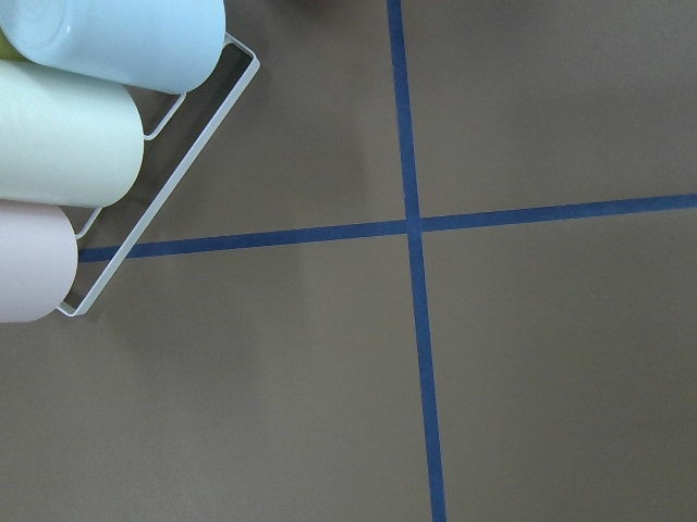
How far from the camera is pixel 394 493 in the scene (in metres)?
0.36

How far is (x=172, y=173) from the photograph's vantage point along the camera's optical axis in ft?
1.19

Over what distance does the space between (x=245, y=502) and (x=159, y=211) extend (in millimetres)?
219

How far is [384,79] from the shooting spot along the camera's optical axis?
0.36 metres

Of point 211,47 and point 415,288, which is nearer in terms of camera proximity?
point 211,47

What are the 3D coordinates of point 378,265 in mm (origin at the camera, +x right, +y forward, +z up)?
(21, 358, -1)

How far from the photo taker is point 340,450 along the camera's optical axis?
36.0 centimetres

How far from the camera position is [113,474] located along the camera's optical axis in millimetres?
368

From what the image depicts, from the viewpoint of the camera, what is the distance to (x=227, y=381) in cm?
36.4

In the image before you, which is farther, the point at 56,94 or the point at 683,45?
the point at 683,45

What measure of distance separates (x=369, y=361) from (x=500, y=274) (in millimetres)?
110

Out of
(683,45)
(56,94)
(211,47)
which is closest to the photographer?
(56,94)

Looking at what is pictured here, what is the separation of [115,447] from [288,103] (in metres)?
0.28

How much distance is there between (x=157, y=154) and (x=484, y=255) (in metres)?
0.24

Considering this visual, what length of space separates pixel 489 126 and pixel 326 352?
7.73 inches

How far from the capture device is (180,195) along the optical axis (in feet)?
1.19

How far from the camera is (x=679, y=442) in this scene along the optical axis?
1.147 ft

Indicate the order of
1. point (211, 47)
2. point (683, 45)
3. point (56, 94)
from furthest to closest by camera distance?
1. point (683, 45)
2. point (211, 47)
3. point (56, 94)

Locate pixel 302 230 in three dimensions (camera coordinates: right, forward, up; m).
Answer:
(-0.033, 0.360, 0.024)

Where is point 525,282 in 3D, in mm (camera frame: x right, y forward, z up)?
(123, 354, -13)

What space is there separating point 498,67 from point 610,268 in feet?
0.52

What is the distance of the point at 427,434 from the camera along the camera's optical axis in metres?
0.36

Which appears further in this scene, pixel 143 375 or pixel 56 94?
pixel 143 375
